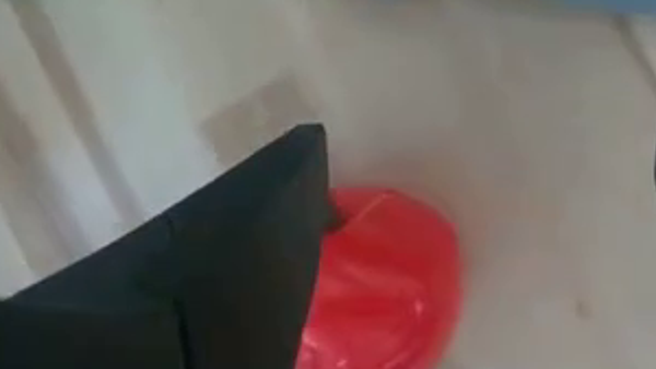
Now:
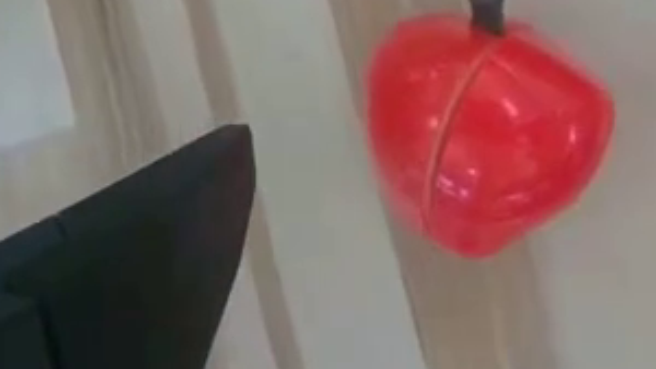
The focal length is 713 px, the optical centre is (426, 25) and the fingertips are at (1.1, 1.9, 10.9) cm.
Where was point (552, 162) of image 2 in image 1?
[412, 326]
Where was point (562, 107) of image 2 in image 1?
[403, 288]
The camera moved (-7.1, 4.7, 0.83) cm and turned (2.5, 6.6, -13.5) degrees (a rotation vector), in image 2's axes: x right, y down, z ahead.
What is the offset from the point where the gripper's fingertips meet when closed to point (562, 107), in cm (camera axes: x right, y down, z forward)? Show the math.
In image 1: (403, 288)
Lens distortion: small
With the camera's turn undone = (403, 288) rotated by (-2.5, -6.6, 13.5) degrees = (253, 305)
Shift in x = 253 − 562 = -309 px
Pixels from centre = 253 − 426 = -173 px
Depth = (focal length × move right − pixels from centre × move ahead) / shift = (713 × (-7.1) − (-173) × 0.83) / (-309) = (-5062.3 − (-143.59)) / (-309) = -4918.71 / (-309) = 15.9 cm
Right of the camera = (x − centre x) × depth / focal length = (562 − 426) × 15.9 / 713 = 3.0 cm
Down from the camera = (y − centre y) × depth / focal length = (107 − 25) × 15.9 / 713 = 1.8 cm
Offset = (right, down, depth) − fingertips = (3.0, 1.8, 15.9) − (1.1, 1.9, 10.9) = (1.9, -0.1, 5.0) cm
Would closing now pinch that exact spot? no
